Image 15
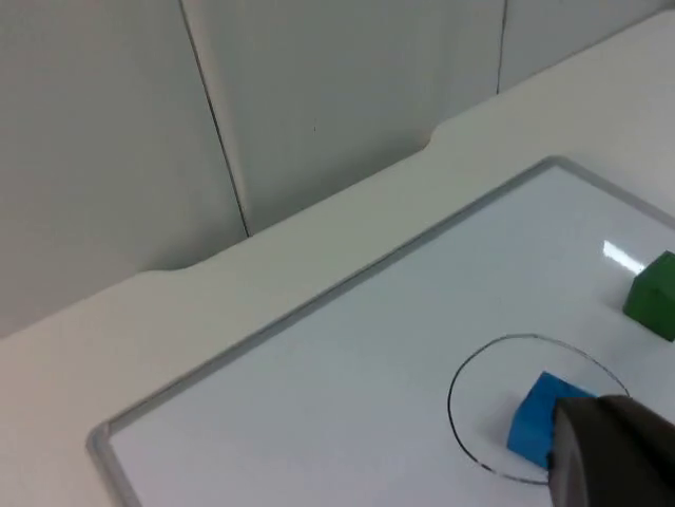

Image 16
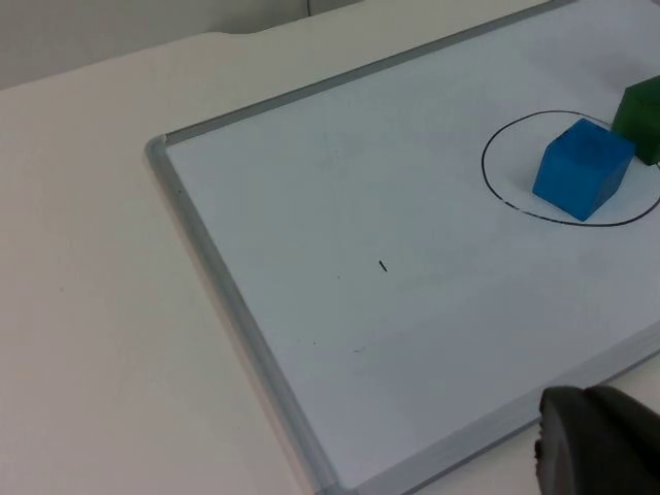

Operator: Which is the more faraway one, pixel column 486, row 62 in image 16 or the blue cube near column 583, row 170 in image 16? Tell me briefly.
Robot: The farther one is pixel column 486, row 62 in image 16.
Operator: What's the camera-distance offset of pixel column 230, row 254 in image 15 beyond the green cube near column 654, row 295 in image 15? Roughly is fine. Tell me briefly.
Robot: I'd say 145 mm.
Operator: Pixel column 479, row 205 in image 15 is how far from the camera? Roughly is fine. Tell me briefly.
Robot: Somewhere near 715 mm.
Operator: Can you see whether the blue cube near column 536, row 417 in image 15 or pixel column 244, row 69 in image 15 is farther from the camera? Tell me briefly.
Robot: I'd go with pixel column 244, row 69 in image 15.
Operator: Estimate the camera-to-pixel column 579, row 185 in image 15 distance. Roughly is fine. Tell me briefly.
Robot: Its depth is about 723 mm.
